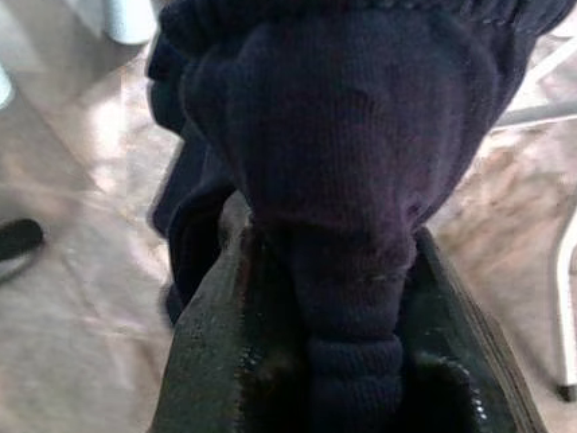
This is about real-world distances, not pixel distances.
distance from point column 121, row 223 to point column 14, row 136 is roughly 218 millimetres
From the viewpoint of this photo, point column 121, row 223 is 812 millimetres away.
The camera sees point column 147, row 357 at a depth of 756 millimetres.
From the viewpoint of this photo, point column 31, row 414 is 703 millimetres away.
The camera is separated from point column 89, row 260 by 784 millimetres.
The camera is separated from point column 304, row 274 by 63 millimetres.
